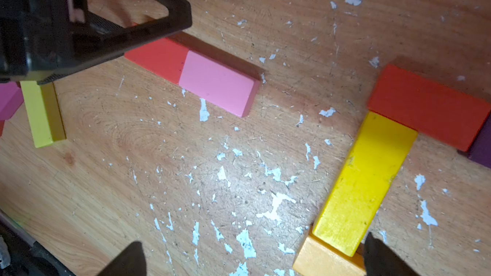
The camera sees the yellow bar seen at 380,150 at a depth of 15.7 centimetres.
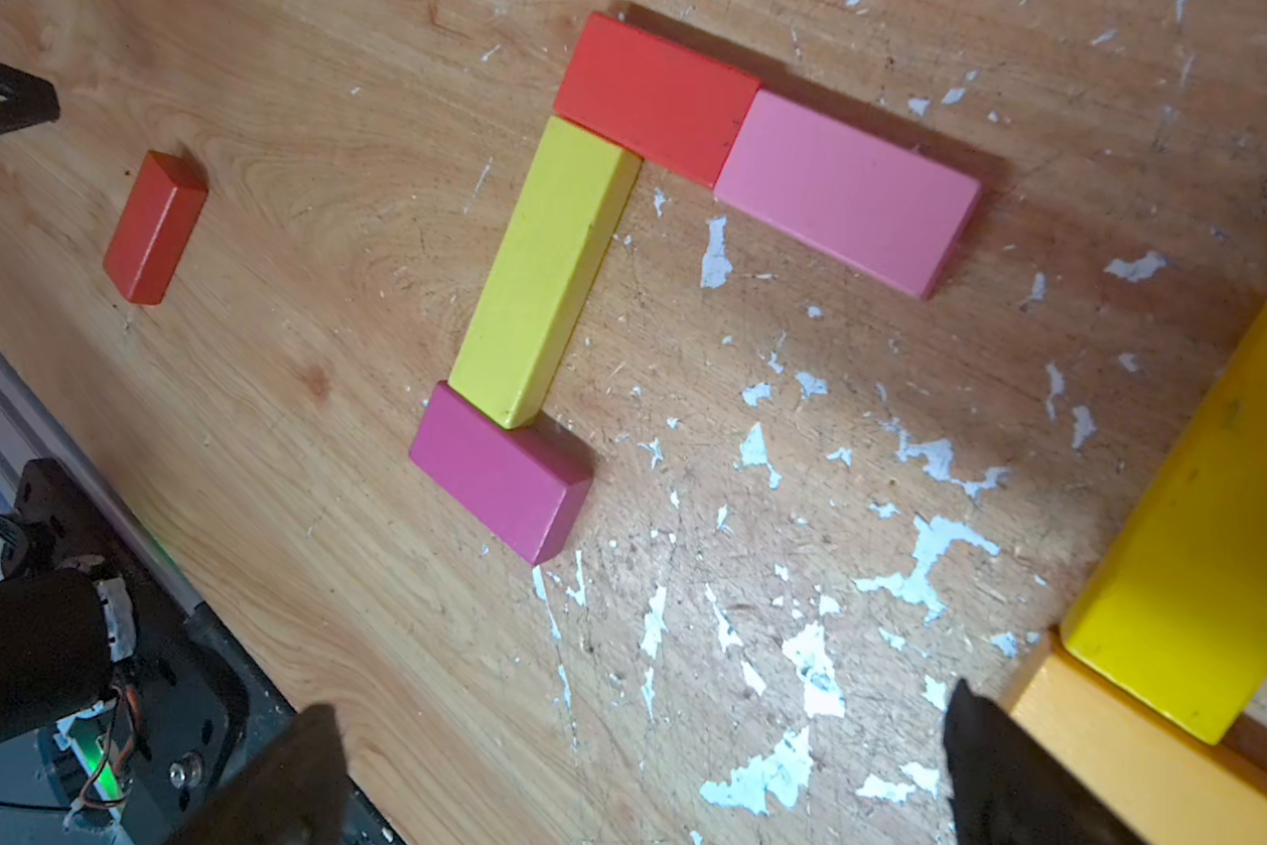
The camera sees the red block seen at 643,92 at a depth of 19.5 centimetres.
